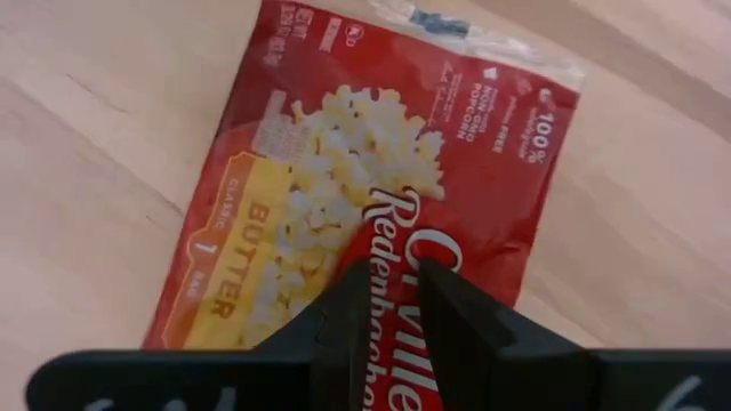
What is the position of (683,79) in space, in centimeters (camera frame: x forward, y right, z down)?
(12.7, 11.2, -4.4)

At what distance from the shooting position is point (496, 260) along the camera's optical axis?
106 mm

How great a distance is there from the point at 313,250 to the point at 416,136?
4.4 cm

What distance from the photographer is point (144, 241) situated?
0.415 feet

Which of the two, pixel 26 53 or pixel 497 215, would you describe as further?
pixel 26 53

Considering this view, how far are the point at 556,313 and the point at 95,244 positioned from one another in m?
0.157

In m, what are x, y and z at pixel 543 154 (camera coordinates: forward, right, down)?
(0.106, 0.053, -0.015)

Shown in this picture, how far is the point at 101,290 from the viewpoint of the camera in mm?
125

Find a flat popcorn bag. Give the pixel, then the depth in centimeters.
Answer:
[377, 187], 10.6 centimeters

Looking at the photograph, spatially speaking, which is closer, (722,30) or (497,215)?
(497,215)

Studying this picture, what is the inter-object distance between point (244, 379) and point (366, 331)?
59 millimetres

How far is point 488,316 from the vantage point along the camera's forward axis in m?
0.069

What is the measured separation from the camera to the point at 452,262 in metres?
0.105

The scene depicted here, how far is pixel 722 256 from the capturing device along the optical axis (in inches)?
4.72

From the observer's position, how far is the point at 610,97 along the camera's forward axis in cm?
12.7

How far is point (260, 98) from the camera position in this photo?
107 mm

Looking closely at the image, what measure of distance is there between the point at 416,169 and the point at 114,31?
0.124 m
